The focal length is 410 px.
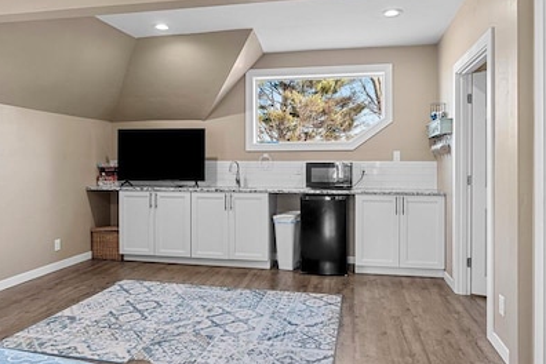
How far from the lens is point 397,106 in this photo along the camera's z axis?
15.5 ft

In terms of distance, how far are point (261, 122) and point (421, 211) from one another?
2198mm

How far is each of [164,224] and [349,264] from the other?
7.18 feet

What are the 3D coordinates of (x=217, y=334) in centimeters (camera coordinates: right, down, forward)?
(-39, 106, 293)

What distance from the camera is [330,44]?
4.61 metres

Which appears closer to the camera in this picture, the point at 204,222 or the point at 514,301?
the point at 514,301

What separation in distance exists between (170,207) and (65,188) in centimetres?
121

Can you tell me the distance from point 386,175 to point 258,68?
6.62 ft

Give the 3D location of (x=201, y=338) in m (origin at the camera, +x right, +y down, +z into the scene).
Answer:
(-0.48, 1.07, 2.87)

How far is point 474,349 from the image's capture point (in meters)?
2.70

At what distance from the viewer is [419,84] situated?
464 centimetres

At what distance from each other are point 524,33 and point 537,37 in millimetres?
87

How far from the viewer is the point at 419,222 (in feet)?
13.9

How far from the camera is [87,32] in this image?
394 cm

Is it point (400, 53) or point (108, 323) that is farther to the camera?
point (400, 53)

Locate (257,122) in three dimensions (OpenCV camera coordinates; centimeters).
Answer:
(-20, -76, 518)

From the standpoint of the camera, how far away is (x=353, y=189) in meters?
4.69

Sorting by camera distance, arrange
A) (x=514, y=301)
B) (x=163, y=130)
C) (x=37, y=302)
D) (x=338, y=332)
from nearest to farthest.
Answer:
(x=514, y=301) → (x=338, y=332) → (x=37, y=302) → (x=163, y=130)

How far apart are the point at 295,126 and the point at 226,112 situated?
0.89m

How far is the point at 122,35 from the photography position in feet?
14.0

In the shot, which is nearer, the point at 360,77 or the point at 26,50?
the point at 26,50

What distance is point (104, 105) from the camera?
508cm

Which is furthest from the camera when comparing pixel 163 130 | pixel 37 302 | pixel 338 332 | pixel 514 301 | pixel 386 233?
pixel 163 130
